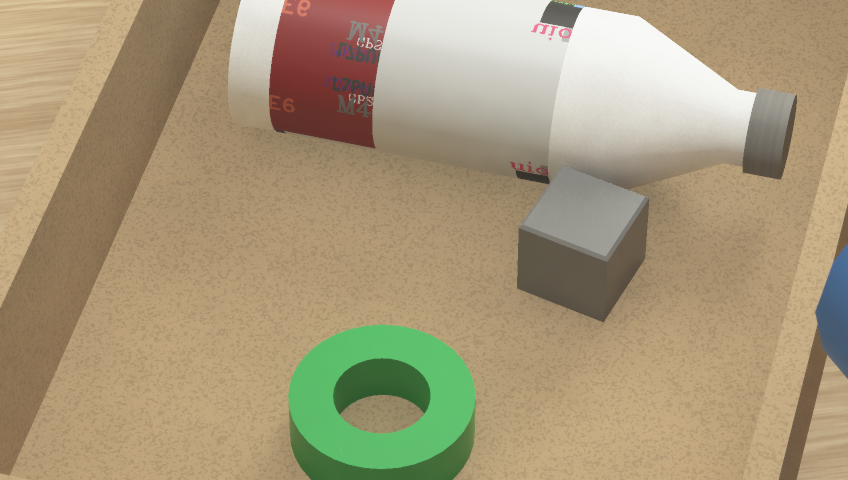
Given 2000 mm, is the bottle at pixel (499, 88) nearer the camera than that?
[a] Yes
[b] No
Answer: [a]
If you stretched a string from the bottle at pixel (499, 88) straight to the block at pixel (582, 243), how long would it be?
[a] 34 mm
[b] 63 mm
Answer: [b]
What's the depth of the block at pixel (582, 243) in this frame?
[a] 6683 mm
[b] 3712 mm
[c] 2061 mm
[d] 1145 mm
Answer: [d]
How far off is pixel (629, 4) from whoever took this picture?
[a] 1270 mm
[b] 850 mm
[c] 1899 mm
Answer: [a]
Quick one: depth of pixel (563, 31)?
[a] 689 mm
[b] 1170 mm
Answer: [b]
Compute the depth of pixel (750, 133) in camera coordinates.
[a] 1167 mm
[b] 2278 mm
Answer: [a]
